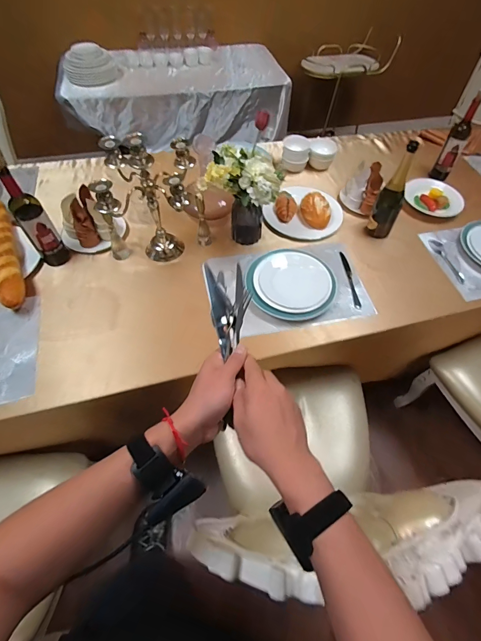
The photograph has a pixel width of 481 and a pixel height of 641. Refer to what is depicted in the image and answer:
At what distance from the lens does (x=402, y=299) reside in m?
1.006

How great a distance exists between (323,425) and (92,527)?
2.732 ft

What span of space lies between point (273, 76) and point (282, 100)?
137 mm

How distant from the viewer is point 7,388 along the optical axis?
2.860 ft

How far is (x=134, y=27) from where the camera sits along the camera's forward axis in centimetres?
207.6

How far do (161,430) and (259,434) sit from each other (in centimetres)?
11.8

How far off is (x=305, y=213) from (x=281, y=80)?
4.312ft

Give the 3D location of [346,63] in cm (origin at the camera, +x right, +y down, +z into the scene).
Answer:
(71.3, -169.5, 210.7)

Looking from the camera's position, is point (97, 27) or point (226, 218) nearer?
point (226, 218)

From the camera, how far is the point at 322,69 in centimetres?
211.1

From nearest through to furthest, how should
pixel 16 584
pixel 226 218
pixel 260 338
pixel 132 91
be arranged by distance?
1. pixel 16 584
2. pixel 260 338
3. pixel 226 218
4. pixel 132 91

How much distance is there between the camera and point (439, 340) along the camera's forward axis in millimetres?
1234

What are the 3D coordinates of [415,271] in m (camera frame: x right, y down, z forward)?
(0.586, -0.163, 1.067)

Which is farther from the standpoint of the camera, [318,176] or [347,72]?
[347,72]

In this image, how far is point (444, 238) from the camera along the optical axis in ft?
3.713

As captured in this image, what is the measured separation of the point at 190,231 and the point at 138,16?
1793 millimetres

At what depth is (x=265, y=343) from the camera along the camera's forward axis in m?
0.876

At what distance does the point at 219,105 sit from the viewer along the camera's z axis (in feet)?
6.439

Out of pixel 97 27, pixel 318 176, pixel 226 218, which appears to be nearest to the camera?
pixel 226 218

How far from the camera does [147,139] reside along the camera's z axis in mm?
2049

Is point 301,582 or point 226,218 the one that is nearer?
point 301,582

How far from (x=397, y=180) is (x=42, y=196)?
1.242 m

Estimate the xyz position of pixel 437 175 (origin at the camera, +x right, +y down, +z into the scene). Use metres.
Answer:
(0.838, -0.614, 1.329)
